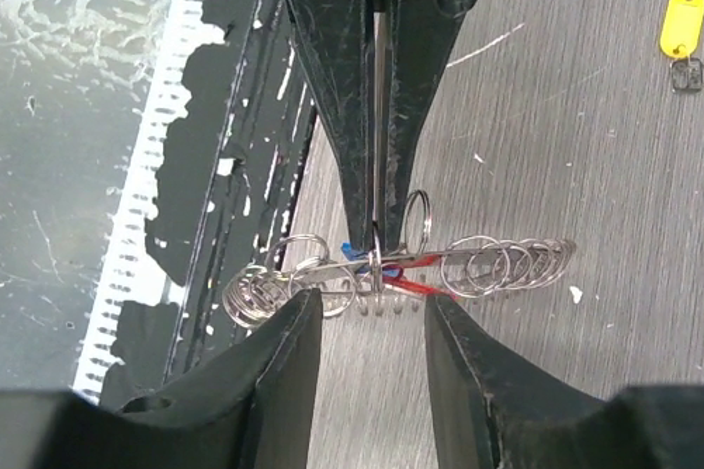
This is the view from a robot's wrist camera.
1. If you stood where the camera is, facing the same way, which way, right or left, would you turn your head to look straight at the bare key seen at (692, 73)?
Right
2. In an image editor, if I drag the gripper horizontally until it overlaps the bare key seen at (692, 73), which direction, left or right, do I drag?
Right
